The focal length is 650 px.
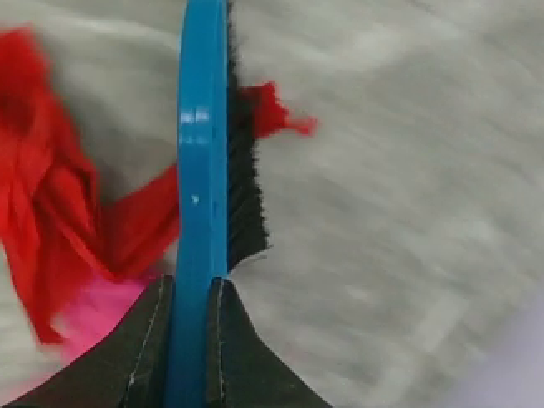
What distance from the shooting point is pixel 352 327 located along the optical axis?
28.6cm

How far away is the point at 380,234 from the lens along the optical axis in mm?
270

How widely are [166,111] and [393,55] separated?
8.5 cm

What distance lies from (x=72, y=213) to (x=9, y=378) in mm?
79

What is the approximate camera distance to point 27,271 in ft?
0.643

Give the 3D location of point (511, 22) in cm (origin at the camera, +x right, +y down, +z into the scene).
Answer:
(8.9, -6.8, 25.2)

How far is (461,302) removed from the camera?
0.305m

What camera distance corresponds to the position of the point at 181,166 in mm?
141

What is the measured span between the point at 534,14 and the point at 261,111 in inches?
4.49

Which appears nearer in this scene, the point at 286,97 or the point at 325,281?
the point at 286,97

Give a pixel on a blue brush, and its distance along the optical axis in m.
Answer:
(203,120), 0.141 m

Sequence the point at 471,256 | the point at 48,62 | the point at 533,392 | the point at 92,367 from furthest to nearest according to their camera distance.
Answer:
the point at 533,392 → the point at 471,256 → the point at 48,62 → the point at 92,367

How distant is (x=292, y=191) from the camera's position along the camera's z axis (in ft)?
0.804

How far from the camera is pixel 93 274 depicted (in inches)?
8.23

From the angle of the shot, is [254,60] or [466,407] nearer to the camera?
[254,60]

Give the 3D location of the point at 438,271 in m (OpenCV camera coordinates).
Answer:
(0.072, 0.029, 0.291)

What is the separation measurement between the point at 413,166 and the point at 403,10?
0.061 m

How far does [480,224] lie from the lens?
0.289 m
